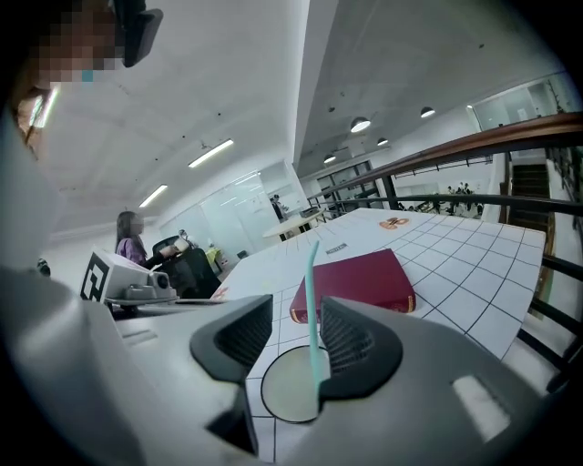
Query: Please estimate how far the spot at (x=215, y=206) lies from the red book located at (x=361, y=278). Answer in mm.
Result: 4664
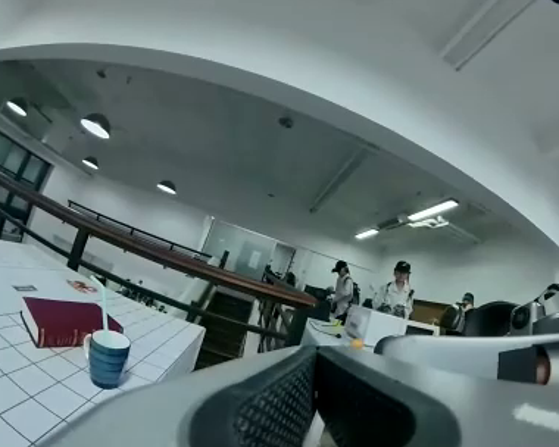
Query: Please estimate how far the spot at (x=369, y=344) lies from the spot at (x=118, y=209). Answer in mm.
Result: 6331
